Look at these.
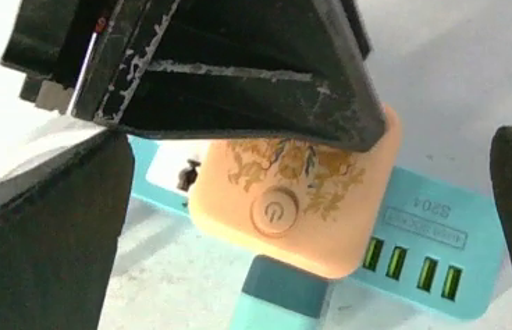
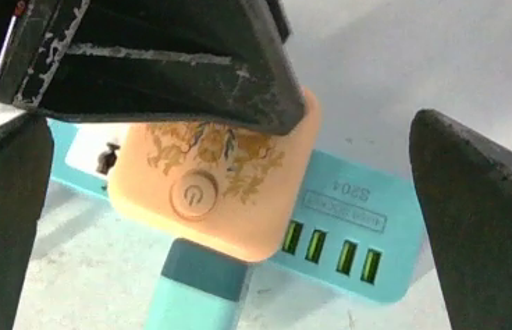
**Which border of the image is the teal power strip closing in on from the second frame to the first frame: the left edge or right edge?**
right edge

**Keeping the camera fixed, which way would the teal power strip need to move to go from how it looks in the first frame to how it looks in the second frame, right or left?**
left

